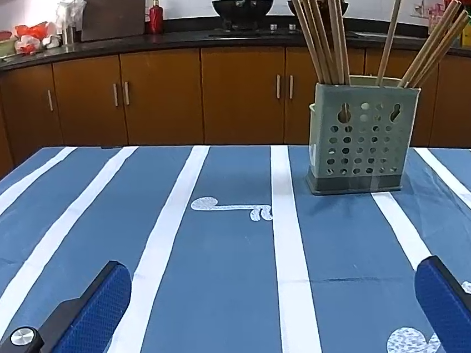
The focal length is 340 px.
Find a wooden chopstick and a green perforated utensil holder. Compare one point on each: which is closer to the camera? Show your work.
Wooden chopstick: pixel (300, 9), depth ≈ 33.2 cm
Green perforated utensil holder: pixel (362, 125), depth ≈ 40.6 cm
Compare the depths: 33.2 < 40.6
Answer: wooden chopstick
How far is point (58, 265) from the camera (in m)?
0.286
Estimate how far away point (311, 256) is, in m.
0.325
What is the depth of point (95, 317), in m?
0.083
